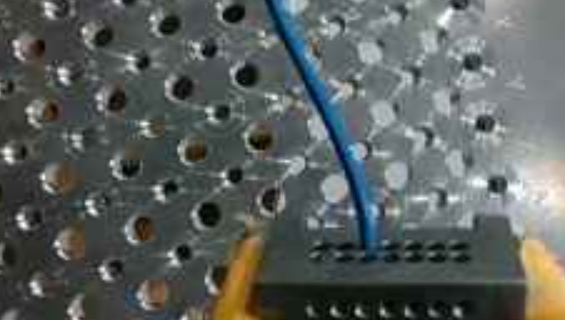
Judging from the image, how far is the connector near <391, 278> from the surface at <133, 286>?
144 mm

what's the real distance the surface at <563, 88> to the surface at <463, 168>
41 mm

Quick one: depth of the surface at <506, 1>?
232 mm

